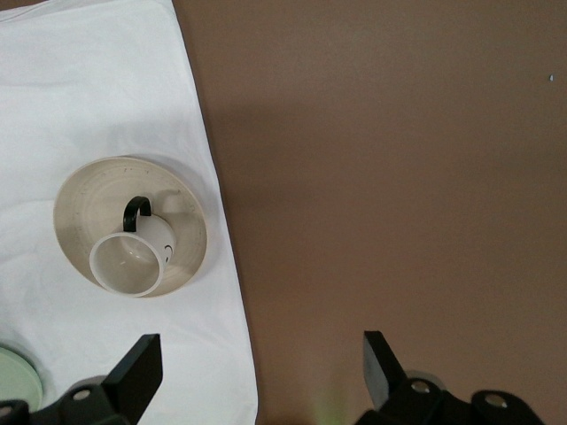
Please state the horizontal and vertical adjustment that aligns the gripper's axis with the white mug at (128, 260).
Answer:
22.5 centimeters to the left and 5.3 centimeters down.
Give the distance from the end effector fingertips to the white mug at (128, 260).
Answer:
About 42.5 centimeters.
